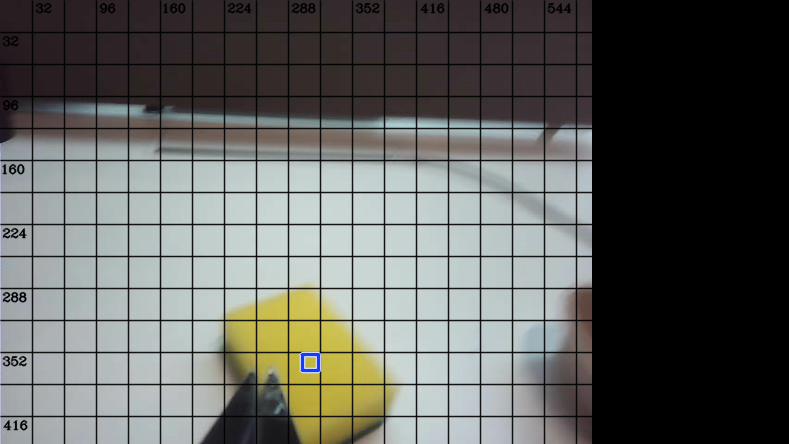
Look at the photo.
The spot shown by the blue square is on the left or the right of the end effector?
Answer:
right
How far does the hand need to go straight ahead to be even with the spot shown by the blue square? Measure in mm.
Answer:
roughly 118 mm
